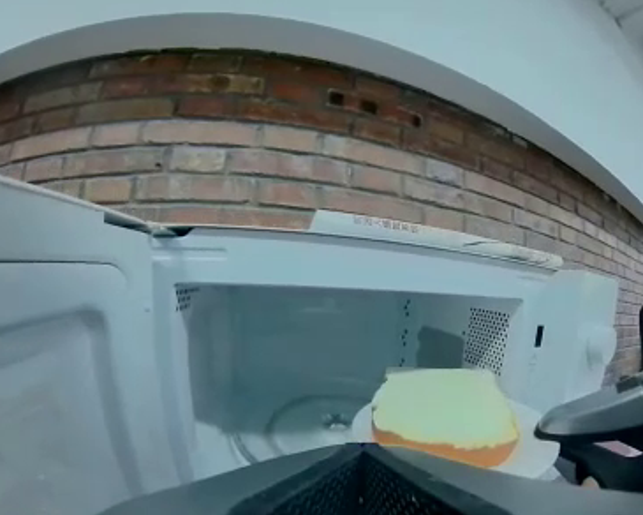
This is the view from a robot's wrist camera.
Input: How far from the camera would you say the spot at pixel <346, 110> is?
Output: Approx. 56.9 centimeters
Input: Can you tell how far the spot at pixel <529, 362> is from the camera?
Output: Approx. 19.8 centimeters
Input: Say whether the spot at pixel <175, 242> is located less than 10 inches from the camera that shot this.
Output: Yes
